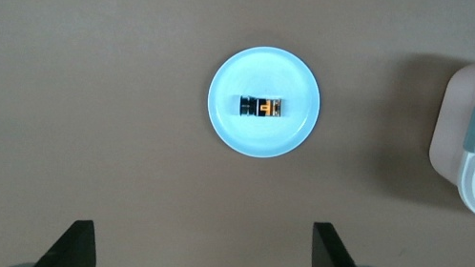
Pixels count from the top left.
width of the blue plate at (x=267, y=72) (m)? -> 0.185m.
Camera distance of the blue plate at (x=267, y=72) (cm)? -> 62.4cm.
